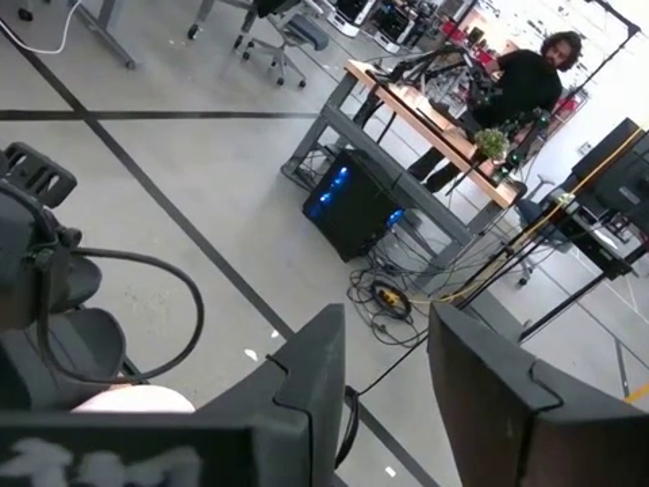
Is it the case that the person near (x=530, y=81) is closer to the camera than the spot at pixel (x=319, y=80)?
Yes.
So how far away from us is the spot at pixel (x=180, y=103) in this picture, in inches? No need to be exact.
About 110 inches from the camera.
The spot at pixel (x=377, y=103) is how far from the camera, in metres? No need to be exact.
Roughly 2.84 metres.
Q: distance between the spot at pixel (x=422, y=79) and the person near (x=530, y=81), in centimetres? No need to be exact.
69 centimetres or so.
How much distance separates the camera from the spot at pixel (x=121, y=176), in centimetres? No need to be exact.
I'd say 204 centimetres.
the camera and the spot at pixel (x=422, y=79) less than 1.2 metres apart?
No.
